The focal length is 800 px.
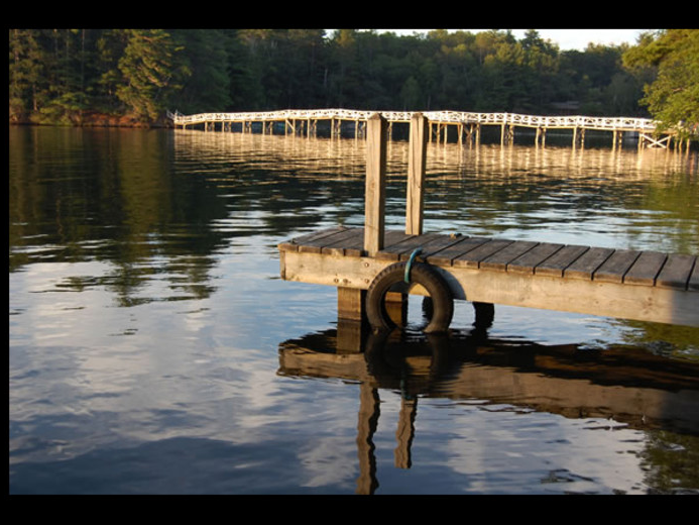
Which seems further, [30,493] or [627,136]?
[627,136]

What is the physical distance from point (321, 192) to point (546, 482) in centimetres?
1872

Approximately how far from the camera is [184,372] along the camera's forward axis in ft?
23.2

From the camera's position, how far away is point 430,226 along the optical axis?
16169 millimetres

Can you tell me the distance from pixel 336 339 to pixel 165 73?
70.5 meters

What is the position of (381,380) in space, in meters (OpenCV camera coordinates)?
(0.29, 1.04, 7.06)

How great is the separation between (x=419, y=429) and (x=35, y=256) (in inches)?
333

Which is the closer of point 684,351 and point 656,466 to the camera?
point 656,466

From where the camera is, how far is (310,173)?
29989 mm

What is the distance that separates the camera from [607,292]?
7.29 m

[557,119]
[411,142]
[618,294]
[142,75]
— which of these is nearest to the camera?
[618,294]

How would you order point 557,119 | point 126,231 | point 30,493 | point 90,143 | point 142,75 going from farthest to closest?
point 142,75 → point 557,119 → point 90,143 → point 126,231 → point 30,493

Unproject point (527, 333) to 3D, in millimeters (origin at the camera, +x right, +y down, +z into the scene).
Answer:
(1910, 765, 8587)

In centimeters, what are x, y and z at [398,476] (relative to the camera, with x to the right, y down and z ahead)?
(31, 135, 508)

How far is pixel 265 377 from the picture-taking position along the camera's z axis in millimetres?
7033

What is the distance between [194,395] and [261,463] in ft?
4.87

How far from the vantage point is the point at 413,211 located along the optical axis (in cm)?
920

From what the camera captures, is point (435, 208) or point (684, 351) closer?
point (684, 351)

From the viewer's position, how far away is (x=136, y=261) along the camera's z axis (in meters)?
12.1

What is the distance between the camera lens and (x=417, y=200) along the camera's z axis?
9.12 m

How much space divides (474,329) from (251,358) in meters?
2.59

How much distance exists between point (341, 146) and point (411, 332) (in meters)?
44.2

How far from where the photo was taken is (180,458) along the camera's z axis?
208 inches
